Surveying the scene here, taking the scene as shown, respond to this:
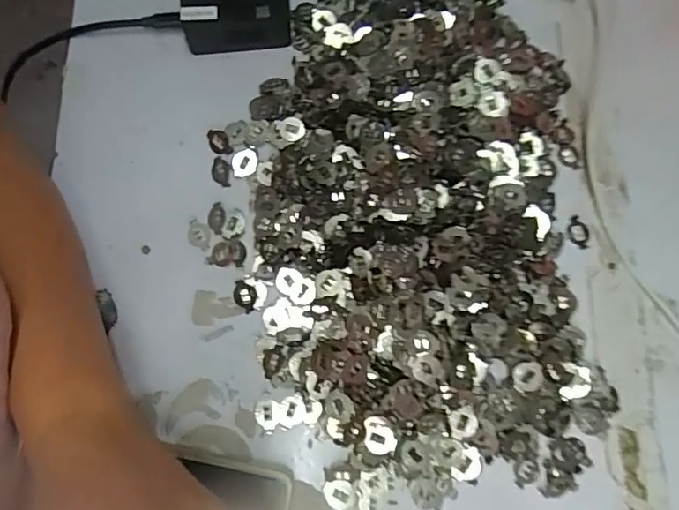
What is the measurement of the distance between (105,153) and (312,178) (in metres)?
0.152

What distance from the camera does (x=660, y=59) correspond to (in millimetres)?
403

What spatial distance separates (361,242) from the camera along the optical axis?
342 millimetres

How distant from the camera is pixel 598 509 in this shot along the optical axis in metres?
0.342

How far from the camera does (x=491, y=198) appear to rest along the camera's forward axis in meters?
0.359

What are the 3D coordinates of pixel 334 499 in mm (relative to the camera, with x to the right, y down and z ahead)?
(-4, 149, 327)

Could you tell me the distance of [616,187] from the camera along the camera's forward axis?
0.385m

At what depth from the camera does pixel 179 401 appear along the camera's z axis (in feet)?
1.092

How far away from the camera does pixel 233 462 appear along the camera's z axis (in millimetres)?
321

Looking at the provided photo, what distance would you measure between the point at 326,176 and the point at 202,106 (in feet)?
0.359

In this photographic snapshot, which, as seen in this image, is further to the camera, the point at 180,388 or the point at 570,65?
the point at 570,65

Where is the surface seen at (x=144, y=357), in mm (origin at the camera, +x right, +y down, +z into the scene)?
(-129, 67, 338)

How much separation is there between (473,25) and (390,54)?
7.3 cm

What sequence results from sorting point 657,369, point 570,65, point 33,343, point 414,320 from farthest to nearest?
1. point 570,65
2. point 657,369
3. point 414,320
4. point 33,343

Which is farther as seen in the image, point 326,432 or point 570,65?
point 570,65

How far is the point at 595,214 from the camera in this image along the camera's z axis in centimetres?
38.0

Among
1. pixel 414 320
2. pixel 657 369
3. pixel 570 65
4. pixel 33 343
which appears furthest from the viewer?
pixel 570 65

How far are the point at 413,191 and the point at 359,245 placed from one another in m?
0.049

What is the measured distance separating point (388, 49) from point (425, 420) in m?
0.250

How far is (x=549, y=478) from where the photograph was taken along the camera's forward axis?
34.3cm

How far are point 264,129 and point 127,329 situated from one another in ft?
0.546

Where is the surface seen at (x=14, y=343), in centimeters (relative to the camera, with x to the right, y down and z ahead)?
(-17.1, 4.7, 26.5)

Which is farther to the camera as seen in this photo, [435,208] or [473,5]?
[473,5]
